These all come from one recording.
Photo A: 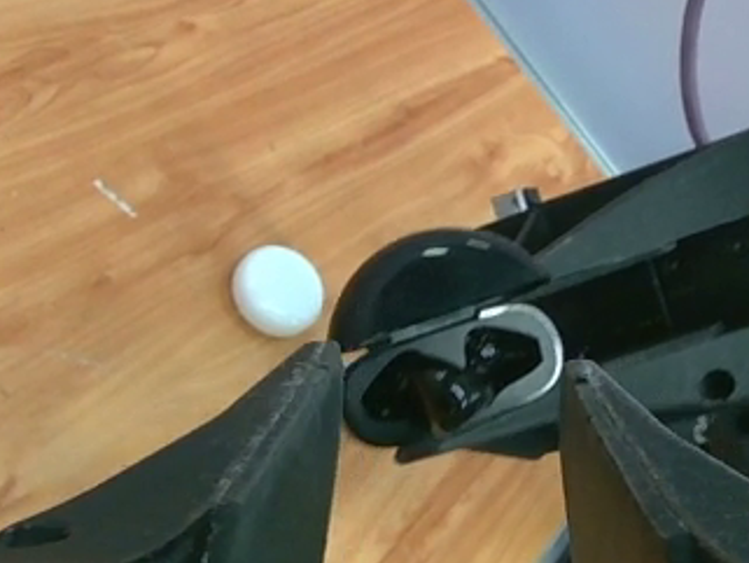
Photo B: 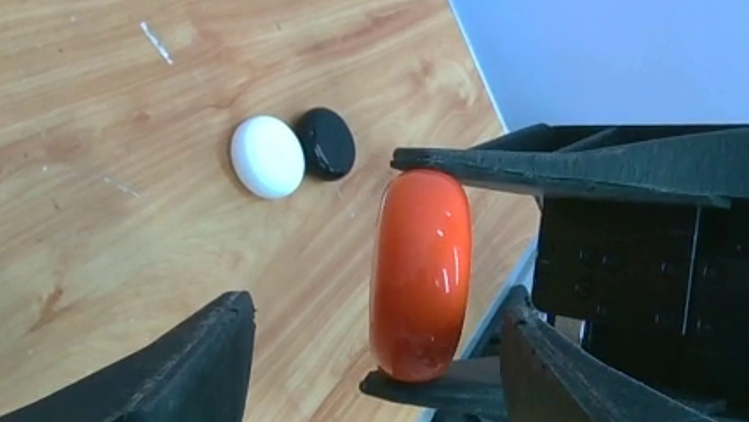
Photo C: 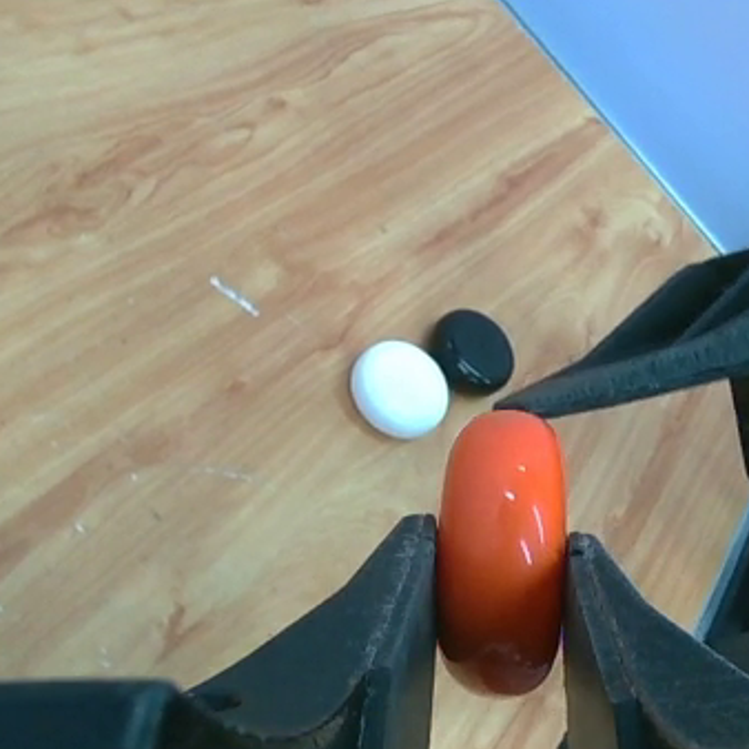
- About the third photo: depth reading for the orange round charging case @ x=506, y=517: 5.1 inches
